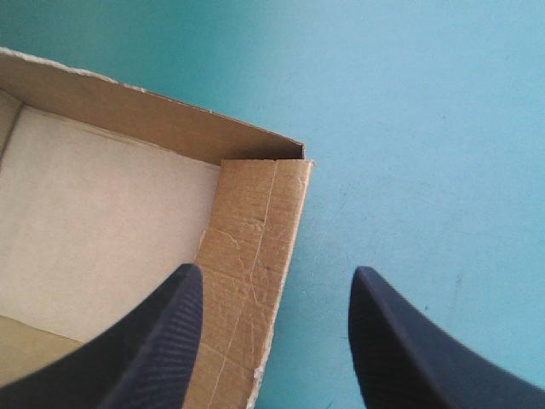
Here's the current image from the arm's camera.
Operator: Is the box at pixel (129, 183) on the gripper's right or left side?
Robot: left
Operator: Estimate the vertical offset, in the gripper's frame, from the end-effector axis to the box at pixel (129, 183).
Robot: down 5.4 centimeters
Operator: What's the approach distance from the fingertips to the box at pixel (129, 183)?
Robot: 23.6 centimeters
